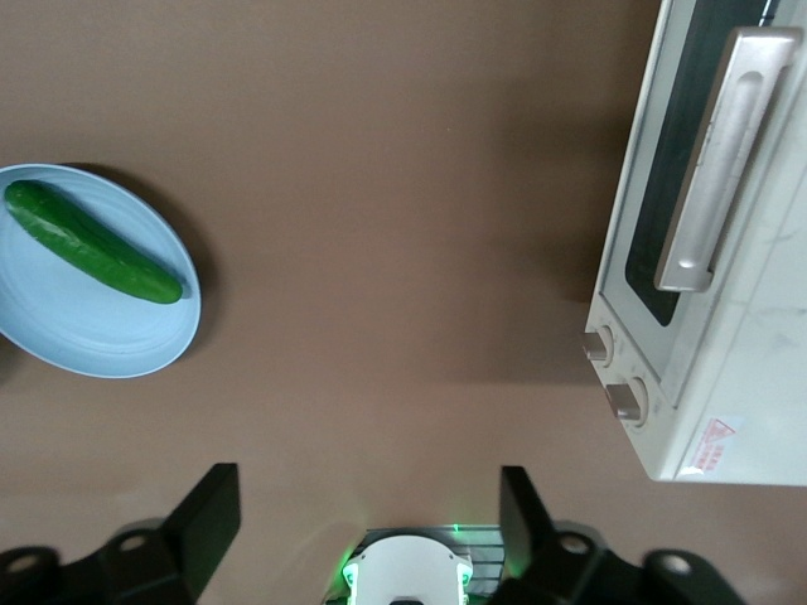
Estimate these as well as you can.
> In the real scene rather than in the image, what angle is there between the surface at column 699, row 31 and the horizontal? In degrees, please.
84 degrees.
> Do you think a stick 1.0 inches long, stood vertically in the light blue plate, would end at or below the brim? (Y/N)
N.
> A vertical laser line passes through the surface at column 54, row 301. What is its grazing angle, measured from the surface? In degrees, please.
87 degrees.
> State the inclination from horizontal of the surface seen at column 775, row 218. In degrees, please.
11 degrees.
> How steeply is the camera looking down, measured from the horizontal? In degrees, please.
61 degrees.
